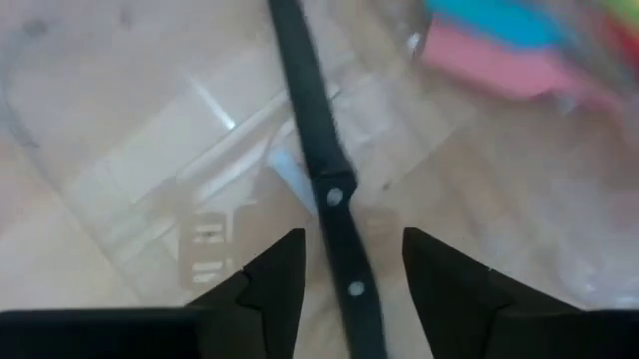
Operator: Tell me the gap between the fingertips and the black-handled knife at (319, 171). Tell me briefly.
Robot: Right now, the black-handled knife at (319, 171) is 3.9 cm from the gripper tips.
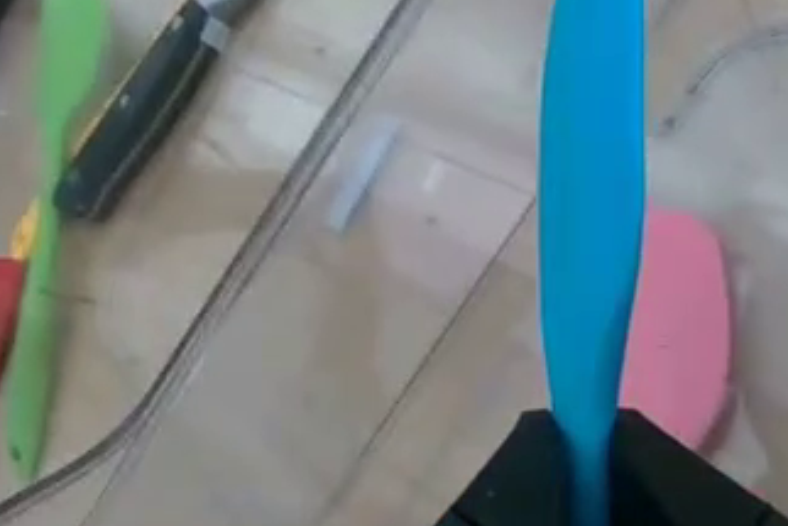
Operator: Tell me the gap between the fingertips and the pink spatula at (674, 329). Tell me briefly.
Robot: Right now, the pink spatula at (674, 329) is 7.3 cm from the gripper tips.
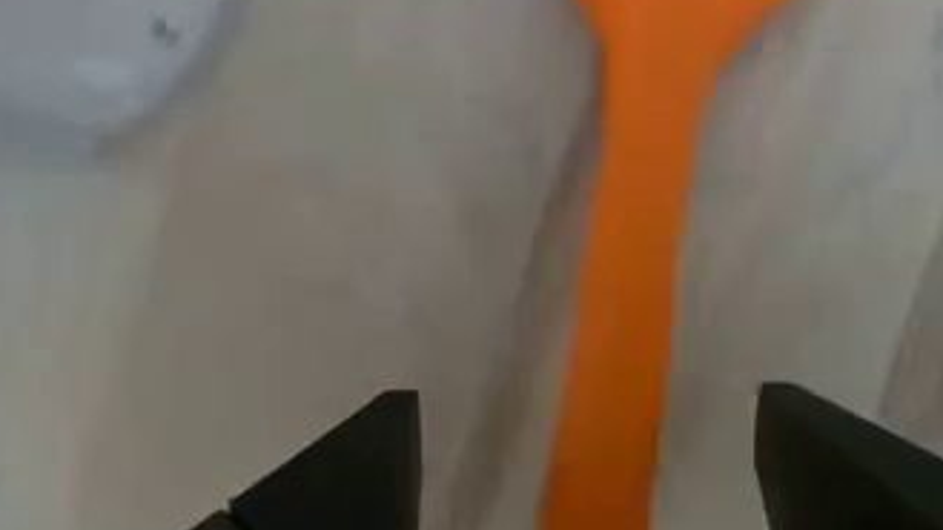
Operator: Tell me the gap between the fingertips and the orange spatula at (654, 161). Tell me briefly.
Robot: Right now, the orange spatula at (654, 161) is 3.1 cm from the gripper tips.
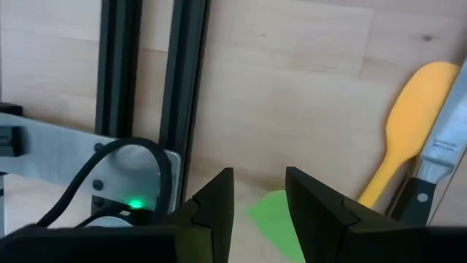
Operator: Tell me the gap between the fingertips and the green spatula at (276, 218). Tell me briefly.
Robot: Right now, the green spatula at (276, 218) is 7.7 cm from the gripper tips.
